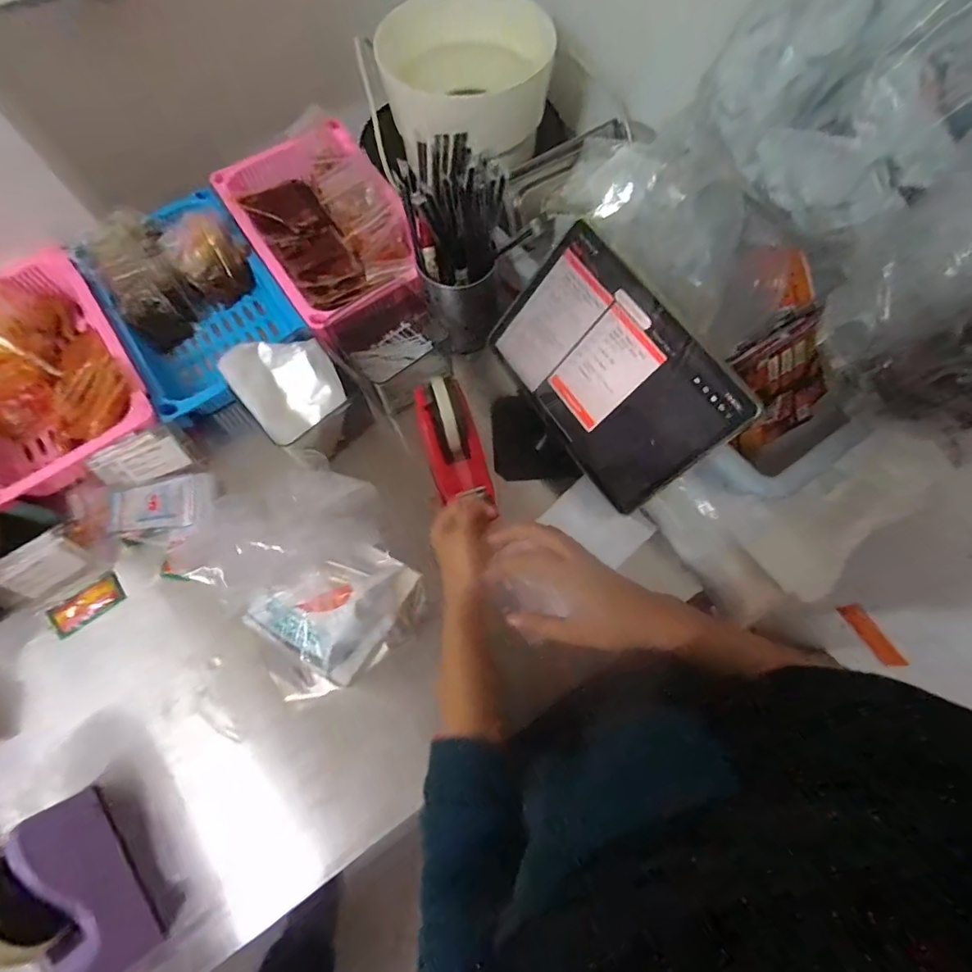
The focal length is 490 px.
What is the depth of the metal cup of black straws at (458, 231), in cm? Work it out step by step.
Edges: (419, 141), (478, 350)
Real size ≈ 24.6 cm
Size in the image = √((478 - 419)² + (350 - 141)²) = 217 px
Depth = focal length × real size / size in the image = 490 × 24.6 / 217 = 55.5 cm
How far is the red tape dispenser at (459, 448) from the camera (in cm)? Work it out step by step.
Edges: (434, 376), (467, 494)
Real size ≈ 13.3 cm
Size in the image = √((467 - 434)² + (494 - 376)²) = 123 px
Depth = focal length × real size / size in the image = 490 × 13.3 / 123 = 53.0 cm
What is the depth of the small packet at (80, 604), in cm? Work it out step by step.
Edges: (51, 626), (120, 582)
Real size ≈ 9.0 cm
Size in the image = √((120 - 51)² + (626 - 582)²) = 82 px
Depth = focal length × real size / size in the image = 490 × 9.0 / 82 = 53.8 cm
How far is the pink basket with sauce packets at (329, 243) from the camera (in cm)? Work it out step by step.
Edges: (273, 145), (396, 322)
Real size ≈ 28.7 cm
Size in the image = √((396 - 273)² + (322 - 145)²) = 216 px
Depth = focal length × real size / size in the image = 490 × 28.7 / 216 = 65.1 cm
